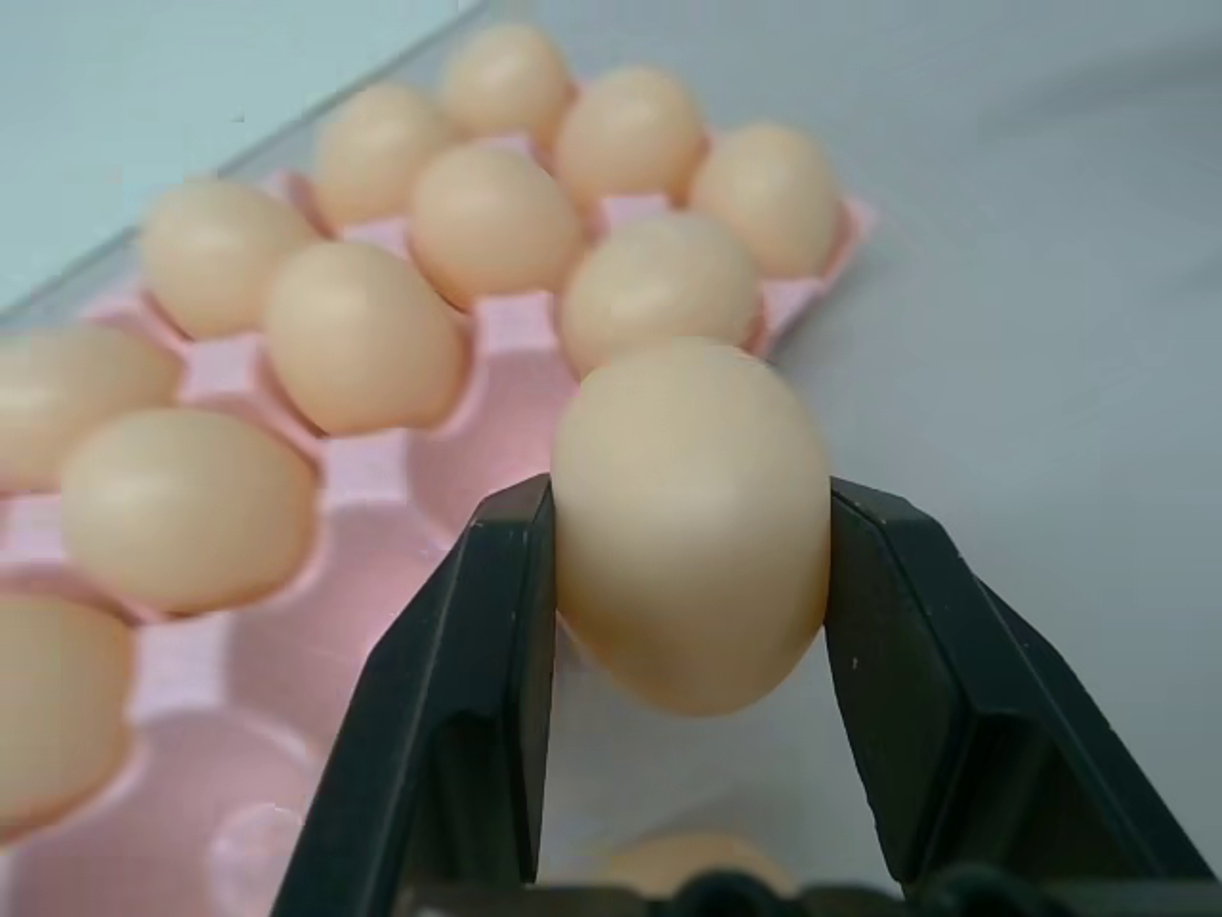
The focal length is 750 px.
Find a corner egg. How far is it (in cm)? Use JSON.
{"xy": [218, 237], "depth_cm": 16.0}
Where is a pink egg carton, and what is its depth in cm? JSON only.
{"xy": [239, 698], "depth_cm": 12.3}
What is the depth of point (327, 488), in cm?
13.8
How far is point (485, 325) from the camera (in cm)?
15.7
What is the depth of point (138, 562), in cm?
12.6
